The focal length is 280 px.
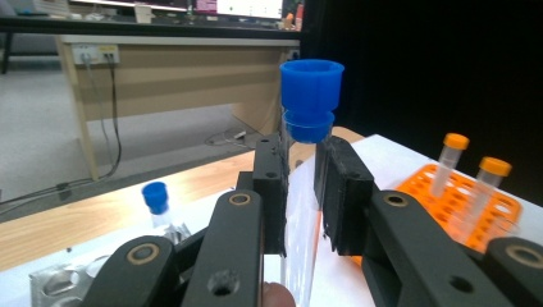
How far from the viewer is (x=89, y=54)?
3.868ft

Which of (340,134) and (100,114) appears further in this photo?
(100,114)

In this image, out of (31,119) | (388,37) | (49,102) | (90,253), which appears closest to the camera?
(90,253)

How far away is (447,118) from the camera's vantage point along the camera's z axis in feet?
3.54

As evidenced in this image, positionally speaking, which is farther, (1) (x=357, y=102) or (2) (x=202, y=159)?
(2) (x=202, y=159)

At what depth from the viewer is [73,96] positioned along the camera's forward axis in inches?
49.23

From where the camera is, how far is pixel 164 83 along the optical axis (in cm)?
145.5

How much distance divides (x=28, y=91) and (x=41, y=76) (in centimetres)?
52.8

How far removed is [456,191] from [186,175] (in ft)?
1.31

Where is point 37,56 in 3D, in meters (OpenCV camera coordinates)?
(-2.676, -1.111, 3.163)

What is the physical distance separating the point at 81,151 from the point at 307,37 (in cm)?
150.8

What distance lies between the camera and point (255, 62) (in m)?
1.72

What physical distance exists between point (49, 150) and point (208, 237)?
2095 mm

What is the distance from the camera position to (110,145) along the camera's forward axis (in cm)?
155.4

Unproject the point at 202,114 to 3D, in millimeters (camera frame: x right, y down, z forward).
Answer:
(-587, -337, 2396)

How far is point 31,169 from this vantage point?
1.50 meters

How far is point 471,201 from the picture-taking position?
293mm

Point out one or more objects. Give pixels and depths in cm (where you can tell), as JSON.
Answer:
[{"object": "blue cap", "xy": [310, 96], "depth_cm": 7.5}, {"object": "clear tube", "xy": [301, 216]}]
